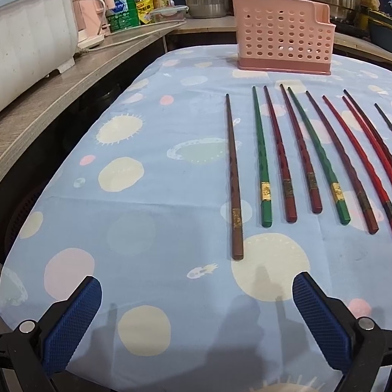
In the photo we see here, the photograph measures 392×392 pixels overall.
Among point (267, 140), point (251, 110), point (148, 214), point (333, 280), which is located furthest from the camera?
point (251, 110)

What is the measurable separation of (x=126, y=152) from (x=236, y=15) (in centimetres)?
30.8

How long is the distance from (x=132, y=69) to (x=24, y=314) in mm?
635

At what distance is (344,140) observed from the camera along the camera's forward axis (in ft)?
0.736

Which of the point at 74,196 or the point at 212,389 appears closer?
the point at 212,389

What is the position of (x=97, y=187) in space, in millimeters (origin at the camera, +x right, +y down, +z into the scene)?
(-97, -9, 217)

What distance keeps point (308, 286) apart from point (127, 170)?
0.628ft

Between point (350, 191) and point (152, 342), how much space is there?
0.199m

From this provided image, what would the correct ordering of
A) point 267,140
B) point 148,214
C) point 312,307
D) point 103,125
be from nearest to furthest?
point 312,307, point 148,214, point 267,140, point 103,125

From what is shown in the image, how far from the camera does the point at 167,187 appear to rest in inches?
8.09

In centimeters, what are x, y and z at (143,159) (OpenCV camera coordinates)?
(-5.3, -3.7, 23.5)

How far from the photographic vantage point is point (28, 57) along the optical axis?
0.799ft

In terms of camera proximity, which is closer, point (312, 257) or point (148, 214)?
point (312, 257)

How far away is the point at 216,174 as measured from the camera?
8.22 inches

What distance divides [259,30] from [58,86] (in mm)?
341

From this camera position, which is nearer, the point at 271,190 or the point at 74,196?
the point at 271,190

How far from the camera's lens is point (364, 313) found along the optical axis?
11.1cm

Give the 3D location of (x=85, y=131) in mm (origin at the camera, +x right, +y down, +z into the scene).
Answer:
(-298, -178, 568)

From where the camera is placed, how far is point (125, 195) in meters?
0.206

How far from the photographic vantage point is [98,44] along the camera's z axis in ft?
1.591

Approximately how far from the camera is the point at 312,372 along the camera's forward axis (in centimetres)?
9.5

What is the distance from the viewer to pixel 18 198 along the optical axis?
19.17 inches

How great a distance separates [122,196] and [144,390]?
0.159m
